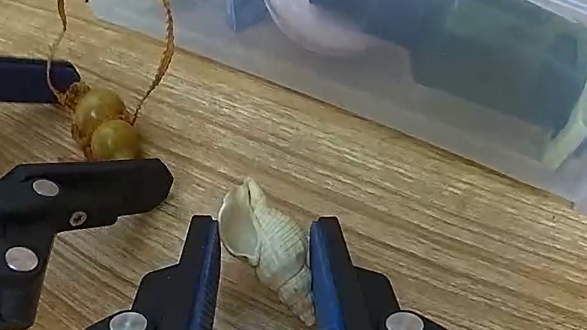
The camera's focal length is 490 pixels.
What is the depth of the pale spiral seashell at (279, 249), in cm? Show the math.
Physical size ≈ 1.6 cm
Edges: (256, 273), (301, 228)
Apparent size = √((301 - 256)² + (273 - 228)²) = 64 px
Distance = focal length · physical size / apparent size = 490 · 1.6 / 64 = 12.2 cm
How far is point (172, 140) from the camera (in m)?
0.177
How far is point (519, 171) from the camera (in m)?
0.143
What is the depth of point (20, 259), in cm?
8.9
